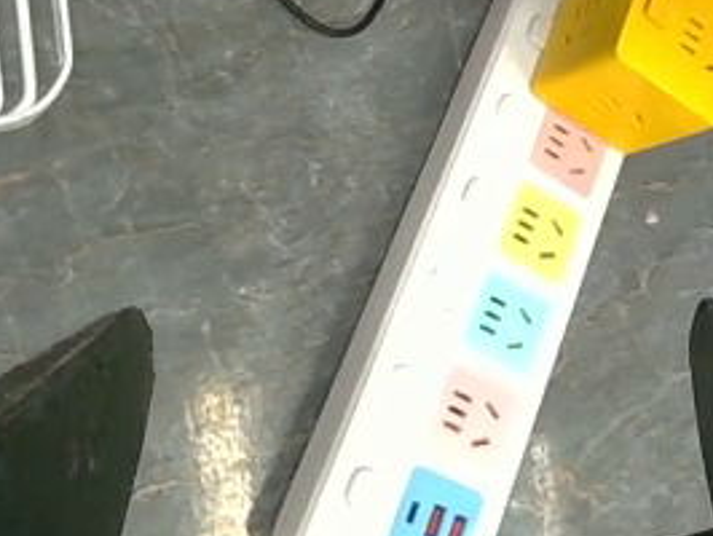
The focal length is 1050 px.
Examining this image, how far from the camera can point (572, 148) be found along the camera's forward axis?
0.450 metres

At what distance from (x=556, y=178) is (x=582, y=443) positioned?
0.121 meters

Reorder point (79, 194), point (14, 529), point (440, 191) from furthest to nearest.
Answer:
1. point (440, 191)
2. point (79, 194)
3. point (14, 529)

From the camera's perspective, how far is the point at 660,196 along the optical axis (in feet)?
1.656

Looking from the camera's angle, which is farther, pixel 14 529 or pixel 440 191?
pixel 440 191

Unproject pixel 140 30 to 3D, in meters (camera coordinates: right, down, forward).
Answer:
(-0.084, -0.093, 0.410)

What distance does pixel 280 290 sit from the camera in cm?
42.1

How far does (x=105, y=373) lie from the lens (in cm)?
13.2

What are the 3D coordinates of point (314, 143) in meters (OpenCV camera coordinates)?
(-0.017, -0.052, 0.435)

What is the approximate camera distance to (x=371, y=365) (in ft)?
1.317

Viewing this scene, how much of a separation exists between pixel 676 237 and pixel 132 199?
263mm

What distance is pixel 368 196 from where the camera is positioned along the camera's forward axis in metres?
0.441

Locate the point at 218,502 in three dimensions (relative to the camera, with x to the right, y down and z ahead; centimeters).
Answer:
(-5.1, 8.7, 40.2)

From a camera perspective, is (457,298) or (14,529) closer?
(14,529)

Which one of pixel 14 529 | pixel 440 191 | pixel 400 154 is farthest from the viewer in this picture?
pixel 400 154

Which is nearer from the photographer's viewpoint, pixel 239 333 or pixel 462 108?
pixel 239 333

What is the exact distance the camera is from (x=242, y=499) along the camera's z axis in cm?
40.5

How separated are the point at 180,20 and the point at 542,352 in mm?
198

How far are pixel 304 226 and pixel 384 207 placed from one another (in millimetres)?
38

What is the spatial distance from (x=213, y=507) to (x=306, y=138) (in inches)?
5.89

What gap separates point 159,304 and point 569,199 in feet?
0.577

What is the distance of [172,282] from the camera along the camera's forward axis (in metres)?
0.404

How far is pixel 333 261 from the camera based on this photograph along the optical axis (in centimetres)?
43.2
